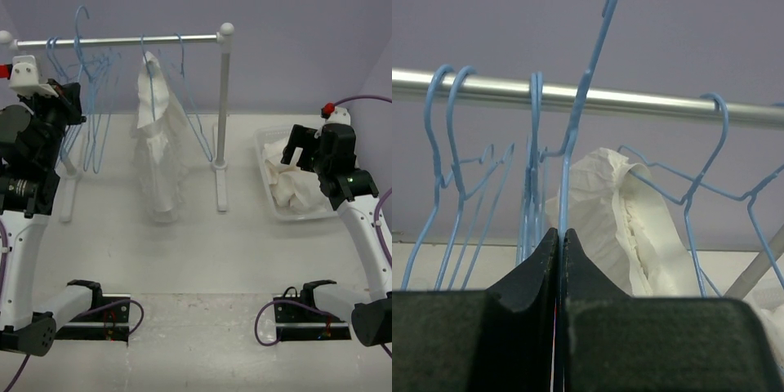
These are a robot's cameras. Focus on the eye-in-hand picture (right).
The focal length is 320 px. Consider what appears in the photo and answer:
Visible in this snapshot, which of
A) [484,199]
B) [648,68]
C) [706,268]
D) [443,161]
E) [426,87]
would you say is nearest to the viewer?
[426,87]

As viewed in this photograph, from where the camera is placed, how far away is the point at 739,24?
50.0 centimetres

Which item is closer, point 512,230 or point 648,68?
point 648,68

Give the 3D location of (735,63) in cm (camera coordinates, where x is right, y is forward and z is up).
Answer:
(24.7, 54.1, 22.3)

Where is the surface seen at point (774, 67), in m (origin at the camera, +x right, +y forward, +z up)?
(0.323, 0.558, 0.223)

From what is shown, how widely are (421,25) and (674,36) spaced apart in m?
0.372

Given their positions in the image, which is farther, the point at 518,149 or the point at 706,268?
the point at 706,268

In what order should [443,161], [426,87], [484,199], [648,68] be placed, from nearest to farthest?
[426,87], [648,68], [443,161], [484,199]

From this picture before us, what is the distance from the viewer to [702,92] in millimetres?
568

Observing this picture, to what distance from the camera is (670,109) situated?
0.244 metres

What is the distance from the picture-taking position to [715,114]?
0.814 ft

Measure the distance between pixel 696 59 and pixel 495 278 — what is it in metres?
0.566

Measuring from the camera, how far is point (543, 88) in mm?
220

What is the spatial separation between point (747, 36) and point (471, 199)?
586 millimetres

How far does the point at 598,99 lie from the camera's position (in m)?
0.231

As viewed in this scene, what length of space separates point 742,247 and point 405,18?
924mm

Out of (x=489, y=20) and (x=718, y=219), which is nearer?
(x=489, y=20)

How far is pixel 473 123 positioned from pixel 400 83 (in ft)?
1.181

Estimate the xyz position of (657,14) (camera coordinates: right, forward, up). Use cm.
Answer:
(10.1, 47.0, 26.7)

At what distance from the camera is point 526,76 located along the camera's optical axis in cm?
50.2

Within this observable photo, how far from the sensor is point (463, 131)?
555 mm

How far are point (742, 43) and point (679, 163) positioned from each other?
0.241 m

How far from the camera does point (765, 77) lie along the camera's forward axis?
0.567 metres
